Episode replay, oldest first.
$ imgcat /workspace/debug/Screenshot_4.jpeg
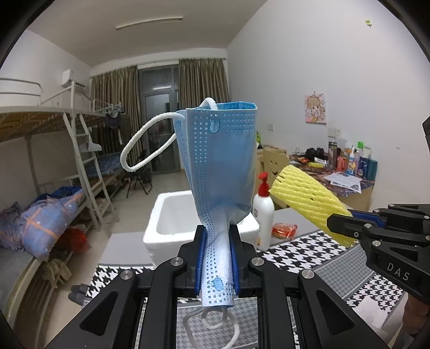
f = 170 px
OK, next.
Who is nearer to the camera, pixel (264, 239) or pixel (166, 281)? pixel (166, 281)
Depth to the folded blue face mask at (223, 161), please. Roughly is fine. around 8 centimeters
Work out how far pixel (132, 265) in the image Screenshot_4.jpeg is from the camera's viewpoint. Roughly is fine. around 35 centimeters
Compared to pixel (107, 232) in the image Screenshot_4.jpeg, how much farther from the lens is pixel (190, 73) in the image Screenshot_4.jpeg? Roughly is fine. around 154 centimeters
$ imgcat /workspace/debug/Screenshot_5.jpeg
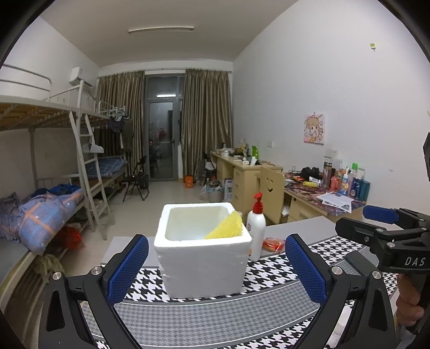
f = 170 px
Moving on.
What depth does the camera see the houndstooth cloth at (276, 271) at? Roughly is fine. around 39 centimeters
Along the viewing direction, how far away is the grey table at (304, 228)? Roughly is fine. around 59 centimeters
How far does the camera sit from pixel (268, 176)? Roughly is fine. around 130 centimeters
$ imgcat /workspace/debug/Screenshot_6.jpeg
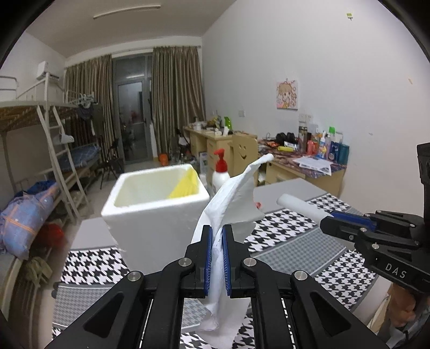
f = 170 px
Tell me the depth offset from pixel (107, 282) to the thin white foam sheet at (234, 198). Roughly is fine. around -11 centimeters
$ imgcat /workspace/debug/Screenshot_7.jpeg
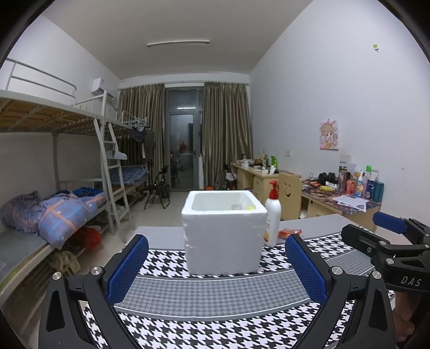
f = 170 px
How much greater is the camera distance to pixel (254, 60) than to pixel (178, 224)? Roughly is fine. around 51 centimeters
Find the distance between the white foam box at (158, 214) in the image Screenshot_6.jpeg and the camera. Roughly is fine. around 23 centimeters
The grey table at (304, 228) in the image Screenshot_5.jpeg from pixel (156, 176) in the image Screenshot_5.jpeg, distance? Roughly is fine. around 375 centimeters
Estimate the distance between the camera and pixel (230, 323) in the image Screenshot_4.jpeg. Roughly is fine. around 21 centimeters
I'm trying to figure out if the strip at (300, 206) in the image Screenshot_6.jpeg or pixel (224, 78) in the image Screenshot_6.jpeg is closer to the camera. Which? the strip at (300, 206) in the image Screenshot_6.jpeg
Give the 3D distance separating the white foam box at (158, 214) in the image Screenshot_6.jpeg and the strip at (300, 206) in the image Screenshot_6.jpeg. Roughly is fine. around 19 centimeters
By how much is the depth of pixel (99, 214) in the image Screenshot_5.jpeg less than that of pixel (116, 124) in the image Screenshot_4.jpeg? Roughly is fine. 79 centimeters
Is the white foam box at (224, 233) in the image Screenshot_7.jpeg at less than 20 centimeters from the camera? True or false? false
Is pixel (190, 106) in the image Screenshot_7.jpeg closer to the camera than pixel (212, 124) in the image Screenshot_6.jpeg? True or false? false
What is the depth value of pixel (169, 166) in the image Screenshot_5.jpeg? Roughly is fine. around 385 centimeters
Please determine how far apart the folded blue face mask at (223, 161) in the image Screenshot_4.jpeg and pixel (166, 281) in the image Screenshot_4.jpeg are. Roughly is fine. around 6 centimeters
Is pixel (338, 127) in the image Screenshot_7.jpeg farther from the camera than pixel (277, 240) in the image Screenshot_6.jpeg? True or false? true
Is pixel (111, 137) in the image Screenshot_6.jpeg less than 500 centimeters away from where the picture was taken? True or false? true
